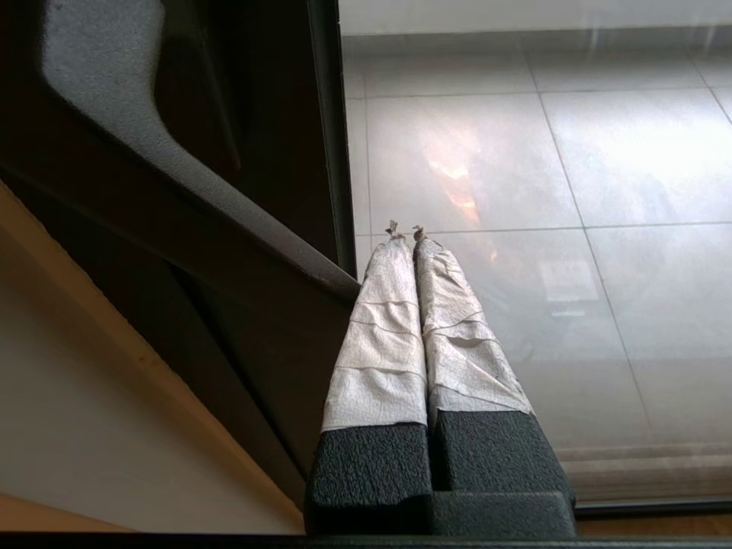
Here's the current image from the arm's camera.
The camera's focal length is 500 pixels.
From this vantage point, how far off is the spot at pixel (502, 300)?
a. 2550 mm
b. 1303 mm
b. 1303 mm

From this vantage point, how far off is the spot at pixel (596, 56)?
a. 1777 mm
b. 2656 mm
a. 1777 mm

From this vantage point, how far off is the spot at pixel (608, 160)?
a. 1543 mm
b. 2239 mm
a. 1543 mm

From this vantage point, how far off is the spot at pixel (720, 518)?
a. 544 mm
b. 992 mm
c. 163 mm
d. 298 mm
b. 992 mm

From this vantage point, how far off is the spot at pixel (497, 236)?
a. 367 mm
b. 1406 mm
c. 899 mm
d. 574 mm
b. 1406 mm

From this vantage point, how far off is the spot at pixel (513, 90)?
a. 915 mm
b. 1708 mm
b. 1708 mm

